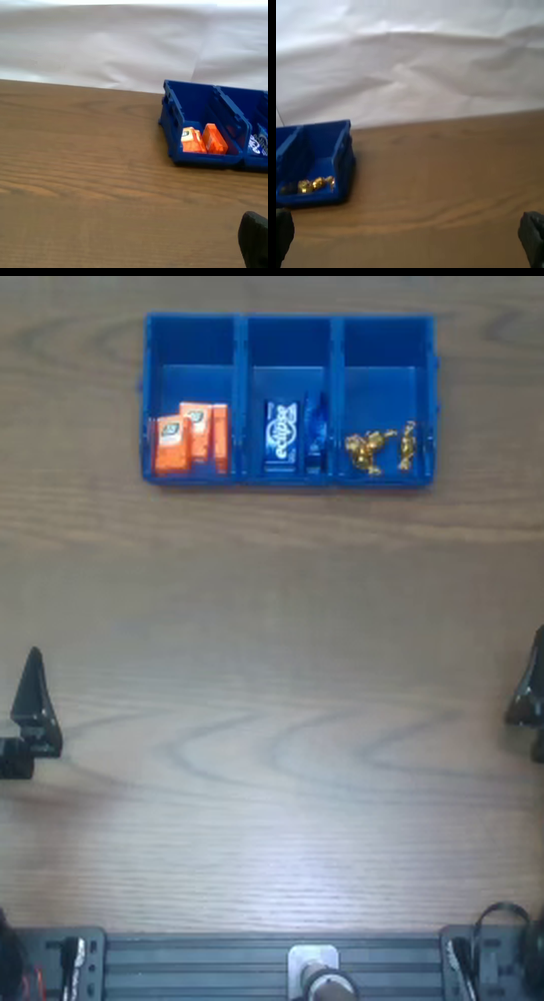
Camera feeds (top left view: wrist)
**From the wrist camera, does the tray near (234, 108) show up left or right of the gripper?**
Right for the tray near (234, 108).

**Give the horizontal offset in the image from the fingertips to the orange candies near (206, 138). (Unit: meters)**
0.136 meters right to line up with the orange candies near (206, 138).

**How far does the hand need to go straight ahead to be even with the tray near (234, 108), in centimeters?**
I'd say 31.4 centimeters.

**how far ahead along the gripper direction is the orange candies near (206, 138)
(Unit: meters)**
0.305 meters.

